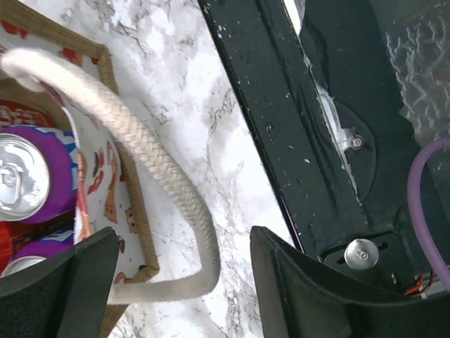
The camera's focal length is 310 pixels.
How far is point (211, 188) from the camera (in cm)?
29.3
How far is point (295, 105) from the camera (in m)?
0.274
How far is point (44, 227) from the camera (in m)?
0.236
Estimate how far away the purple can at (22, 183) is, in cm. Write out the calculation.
Actual size ≈ 5.9 cm
Opposite edges: (22, 126), (22, 220)
Size in pixels = 220 - 126 = 94 px
Depth = focal length * actual size / size in pixels = 310 * 5.9 / 94 = 19.5 cm
